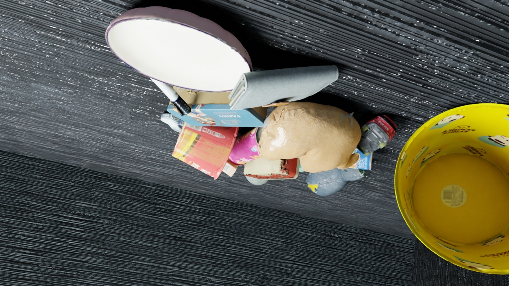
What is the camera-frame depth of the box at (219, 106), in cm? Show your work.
Opposite edges: (168, 105), (266, 115)
True size parallel to the image plane ≈ 17.3 cm
Size in the image = √((266 − 168)² + (115 − 105)²) = 99 px
Focal length ≈ 360 px
Distance = focal length × true size ÷ size in the image = 360 × 17.3 ÷ 99 = 62.9 cm
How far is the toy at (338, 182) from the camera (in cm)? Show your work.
Opposite edges: (307, 185), (365, 175)
True size parallel to the image plane ≈ 16.5 cm
Size in the image = √((365 − 307)² + (185 − 175)²) = 59 px
Distance = focal length × true size ÷ size in the image = 360 × 16.5 ÷ 59 = 100.7 cm
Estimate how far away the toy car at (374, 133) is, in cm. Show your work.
Opposite edges: (390, 119), (359, 150)
True size parallel to the image plane ≈ 7.9 cm
Size in the image = √((390 − 359)² + (150 − 119)²) = 44 px
Distance = focal length × true size ÷ size in the image = 360 × 7.9 ÷ 44 = 64.6 cm
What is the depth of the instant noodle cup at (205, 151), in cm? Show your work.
Opposite edges: (234, 127), (214, 179)
True size parallel to the image plane ≈ 12.1 cm
Size in the image = √((234 − 214)² + (179 − 127)²) = 56 px
Distance = focal length × true size ÷ size in the image = 360 × 12.1 ÷ 56 = 77.8 cm
